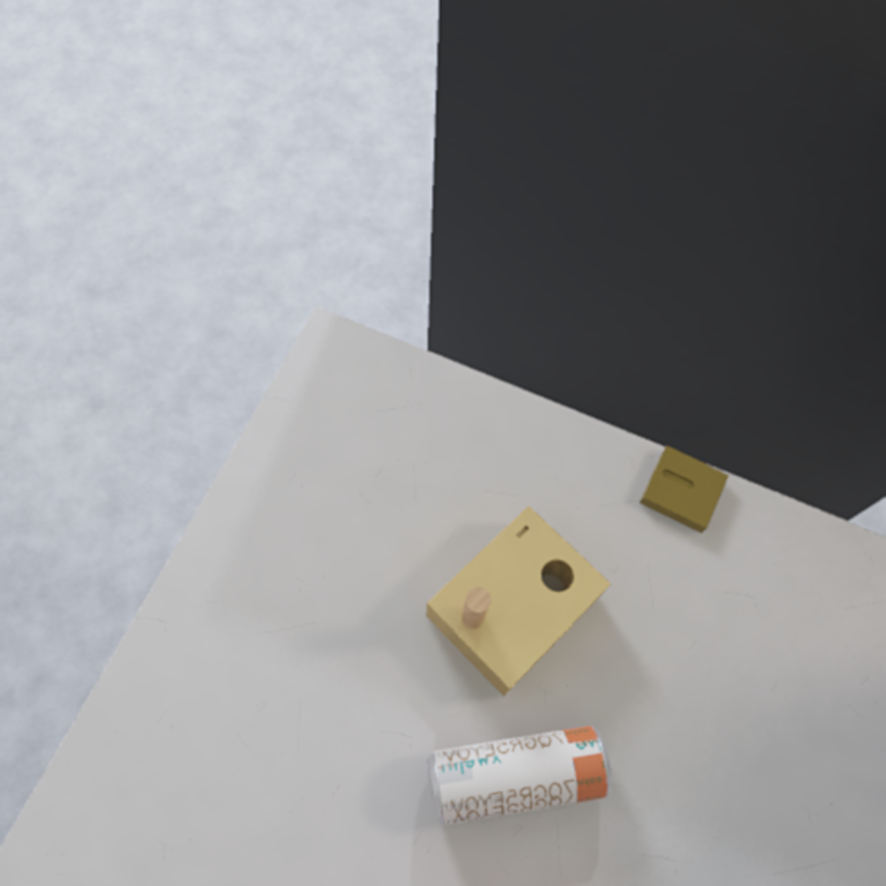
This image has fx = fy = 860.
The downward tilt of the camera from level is 67°.
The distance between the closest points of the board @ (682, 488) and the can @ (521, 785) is 201 mm.
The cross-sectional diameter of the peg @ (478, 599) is 18 mm.
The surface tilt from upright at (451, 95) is 0°.
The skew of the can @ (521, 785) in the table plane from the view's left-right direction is 9°.
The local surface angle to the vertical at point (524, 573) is 90°.
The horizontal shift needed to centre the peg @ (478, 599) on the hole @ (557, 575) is 77 mm.
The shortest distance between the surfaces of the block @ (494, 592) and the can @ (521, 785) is 34 mm.
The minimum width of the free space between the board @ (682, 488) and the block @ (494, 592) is 91 mm.
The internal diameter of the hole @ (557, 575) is 27 mm.
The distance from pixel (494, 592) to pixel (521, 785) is 145 mm.
